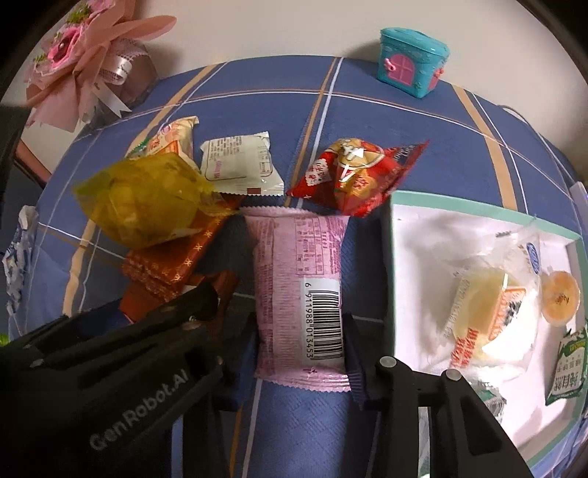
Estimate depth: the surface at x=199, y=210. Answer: 122 mm
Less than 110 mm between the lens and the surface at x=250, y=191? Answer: No
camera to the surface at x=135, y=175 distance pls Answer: 94 mm
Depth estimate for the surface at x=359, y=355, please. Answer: 75 mm
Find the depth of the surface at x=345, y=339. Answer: 89 mm
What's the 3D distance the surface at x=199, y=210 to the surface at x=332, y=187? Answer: 84 mm
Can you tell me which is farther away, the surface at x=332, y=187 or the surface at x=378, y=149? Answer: The surface at x=332, y=187
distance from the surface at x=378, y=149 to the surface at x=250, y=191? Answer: 86 mm
